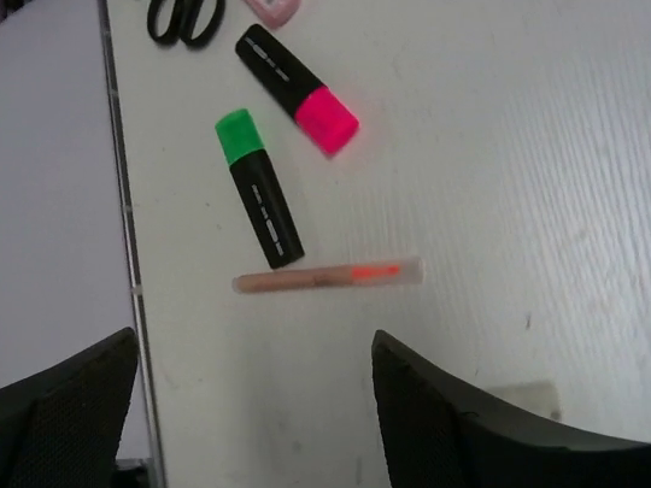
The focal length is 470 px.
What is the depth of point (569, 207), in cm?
23.4
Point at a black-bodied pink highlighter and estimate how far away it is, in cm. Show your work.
Position in the image: (303, 95)
Edges: (279, 103), (311, 73)
Size in the image = √((311 − 279)² + (103 − 73)²) = 44 px
Real size ≈ 2.6 cm
Depth = focal length × real size / size in the image = 470 × 2.6 / 44 = 27.8 cm
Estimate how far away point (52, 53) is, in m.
0.406
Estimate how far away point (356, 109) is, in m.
0.285
